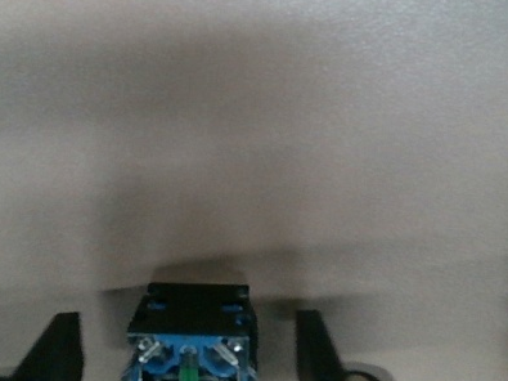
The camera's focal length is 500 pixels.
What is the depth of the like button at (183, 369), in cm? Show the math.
True span ≈ 3.5 cm
Edge pixels: (125, 369), (256, 369)
Span in the image = 256 - 125 = 131 px
Depth = focal length · true span / span in the image = 500 · 3.5 / 131 = 13.4 cm
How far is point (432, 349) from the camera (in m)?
0.153
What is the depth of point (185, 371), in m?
0.128
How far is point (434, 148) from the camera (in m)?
0.139
